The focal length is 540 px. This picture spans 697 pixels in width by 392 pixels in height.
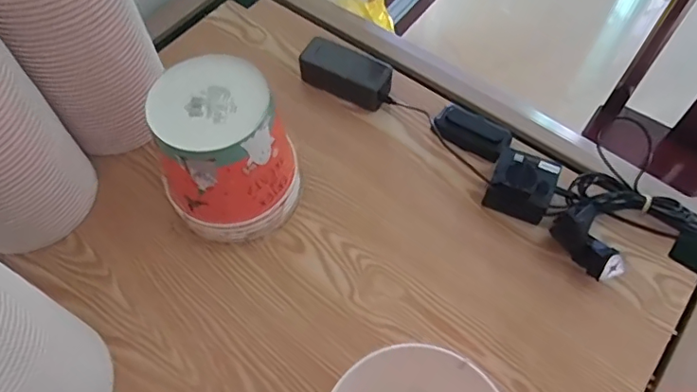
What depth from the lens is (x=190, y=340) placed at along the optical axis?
60.9 centimetres

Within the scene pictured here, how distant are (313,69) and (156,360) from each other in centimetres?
43.5

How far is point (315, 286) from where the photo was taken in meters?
0.64

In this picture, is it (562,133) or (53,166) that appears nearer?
(53,166)

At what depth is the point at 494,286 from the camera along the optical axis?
64.2 cm

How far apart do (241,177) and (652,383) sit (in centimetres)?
51.5

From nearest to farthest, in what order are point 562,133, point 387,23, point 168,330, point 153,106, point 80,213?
point 153,106
point 168,330
point 80,213
point 562,133
point 387,23

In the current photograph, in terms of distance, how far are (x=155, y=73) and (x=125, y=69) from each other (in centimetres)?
5.8

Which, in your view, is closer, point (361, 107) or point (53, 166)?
point (53, 166)

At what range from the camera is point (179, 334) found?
612 millimetres

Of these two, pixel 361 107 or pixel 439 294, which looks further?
pixel 361 107

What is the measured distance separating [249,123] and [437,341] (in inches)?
12.63

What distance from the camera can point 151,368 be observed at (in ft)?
1.95

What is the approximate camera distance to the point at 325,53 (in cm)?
77.0

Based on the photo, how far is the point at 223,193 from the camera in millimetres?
588

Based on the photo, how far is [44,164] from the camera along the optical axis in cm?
62.5

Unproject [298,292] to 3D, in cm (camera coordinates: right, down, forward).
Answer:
(-5.9, 11.4, 63.9)

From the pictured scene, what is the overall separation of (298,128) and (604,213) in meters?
0.42

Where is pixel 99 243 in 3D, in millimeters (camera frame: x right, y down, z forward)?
(-309, 59, 667)

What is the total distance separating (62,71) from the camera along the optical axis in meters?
0.62

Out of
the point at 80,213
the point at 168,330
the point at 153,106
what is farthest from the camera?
the point at 80,213

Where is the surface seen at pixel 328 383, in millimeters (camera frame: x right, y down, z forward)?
(-22, 206, 586)

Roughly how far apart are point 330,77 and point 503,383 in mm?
454
